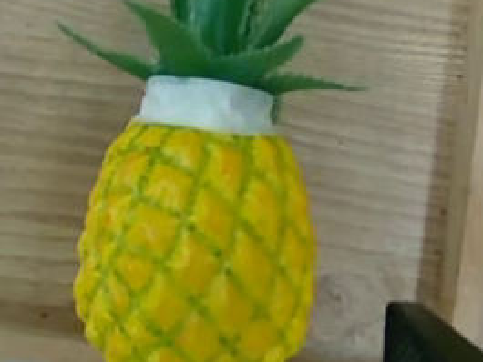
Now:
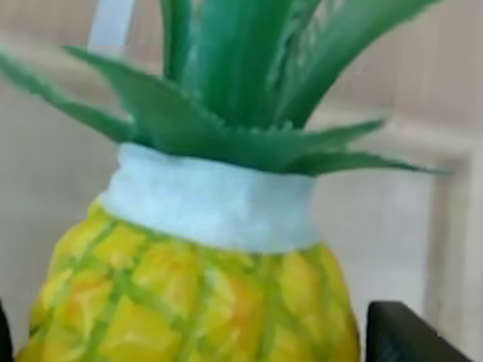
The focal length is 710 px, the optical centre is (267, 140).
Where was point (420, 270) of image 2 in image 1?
[441, 43]
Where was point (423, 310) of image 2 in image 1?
[445, 76]
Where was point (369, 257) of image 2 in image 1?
[391, 24]
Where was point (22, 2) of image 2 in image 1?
out of view
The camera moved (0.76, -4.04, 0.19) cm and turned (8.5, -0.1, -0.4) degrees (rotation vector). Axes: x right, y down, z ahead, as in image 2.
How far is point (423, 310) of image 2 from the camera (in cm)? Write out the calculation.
Same point in image 1: (445, 76)
Lens distortion: small
Corrected for the turn = (445, 76) rotated by (-8.5, 0.1, 0.4) degrees = (446, 183)
Disparity in y = 183 - 310 = -127 px
Pixels from centre = 183 - 140 = 43 px
Depth = (focal length × move down - pixels from centre × move ahead) / disparity = (710 × (-4.04) - 43 × 0.19) / (-127) = (-2868.4 - 8.17) / (-127) = -2876.57 / (-127) = 22.7 cm
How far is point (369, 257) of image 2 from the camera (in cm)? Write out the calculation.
Same point in image 1: (391, 24)
Lens distortion: small
Corrected for the turn = (391, 24) rotated by (-8.5, 0.1, 0.4) degrees = (391, 131)
Disparity in y = 131 - 257 = -126 px
Pixels from centre = 131 - 140 = -9 px
Depth = (focal length × move down - pixels from centre × move ahead) / disparity = (710 × (-4.04) - (-9) × 0.19) / (-126) = (-2868.4 - (-1.71)) / (-126) = -2866.69 / (-126) = 22.8 cm
